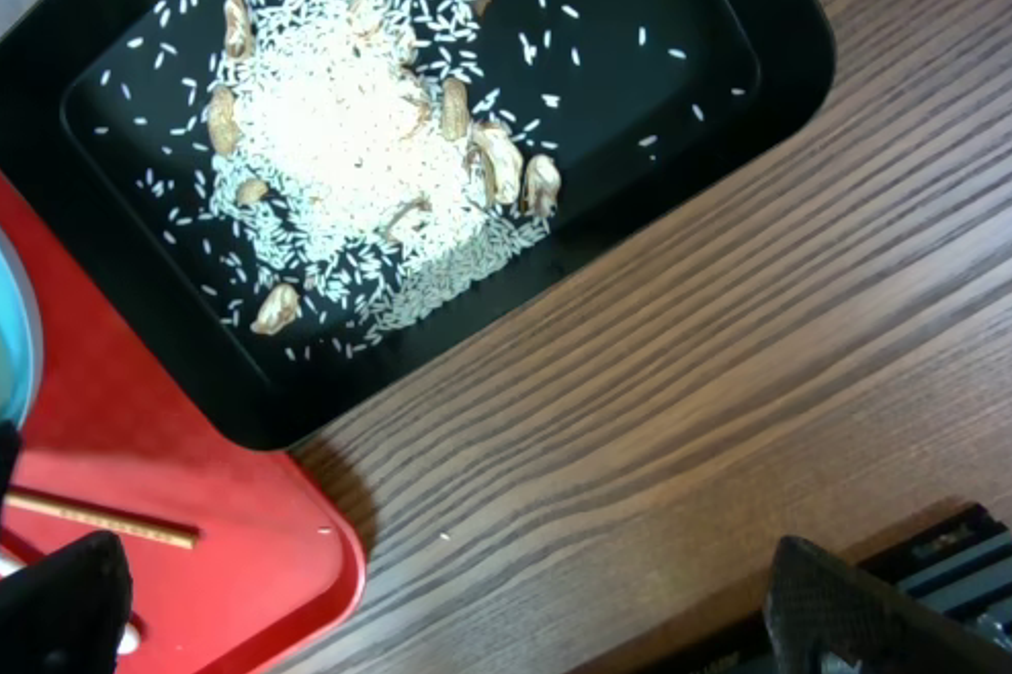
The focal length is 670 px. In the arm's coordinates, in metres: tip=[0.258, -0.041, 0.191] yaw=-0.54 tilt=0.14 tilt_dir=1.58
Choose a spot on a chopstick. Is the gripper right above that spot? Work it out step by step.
Chopstick: at (31, 500)
Spot straight below the gripper: (484, 262)
Gap right in the picture: about -0.235 m
Gap up in the picture: about -0.133 m
Picture right, in the arm's axes = (cos(yaw), sin(yaw)) = (cos(-0.54), sin(-0.54)) = (0.858, -0.514)
Picture up, in the arm's axes = (-sin(yaw), cos(yaw)) = (0.514, 0.858)
Move = gap right * picture right + gap up * picture up = -0.235 * (0.858, -0.514) + (-0.133) * (0.514, 0.858) = (-0.270, 0.007) m
New position = tip + move = (0.258, -0.041) + (-0.270, 0.007) = (-0.012, -0.034) m
Distance to move = sqrt((-0.270)^2 + 0.007^2) = 0.270 m
Lined up (within 0.02 m)? 0.270 >= 0.02, so no
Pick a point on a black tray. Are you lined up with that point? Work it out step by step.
Black tray: at (732, 9)
Spot straight below the gripper: (484, 262)
Gap right in the picture: about 0.091 m
Gap up in the picture: about 0.099 m
Picture right, in the arm's axes = (cos(yaw), sin(yaw)) = (cos(-0.54), sin(-0.54)) = (0.858, -0.514)
Picture up, in the arm's axes = (-sin(yaw), cos(yaw)) = (0.514, 0.858)
Move = gap right * picture right + gap up * picture up = 0.091 * (0.858, -0.514) + 0.099 * (0.514, 0.858) = (0.129, 0.038) m
New position = tip + move = (0.258, -0.041) + (0.129, 0.038) = (0.387, -0.003) m
Distance to move = sqrt(0.129^2 + 0.038^2) = 0.134 m
Lined up (within 0.02 m)? 0.134 >= 0.02, so no
